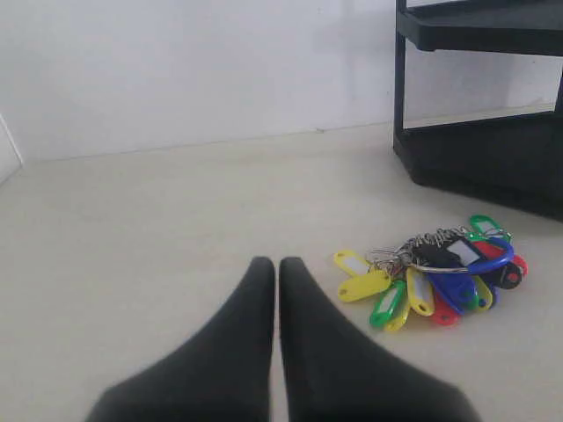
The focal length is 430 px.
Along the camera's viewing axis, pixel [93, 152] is 29 in out.
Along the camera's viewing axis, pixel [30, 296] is 17 in out.
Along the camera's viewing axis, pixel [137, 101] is 27 in out.
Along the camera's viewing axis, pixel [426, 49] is 16 in out.
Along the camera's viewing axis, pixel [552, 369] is 12 in out.
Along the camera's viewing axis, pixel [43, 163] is 29 in out.
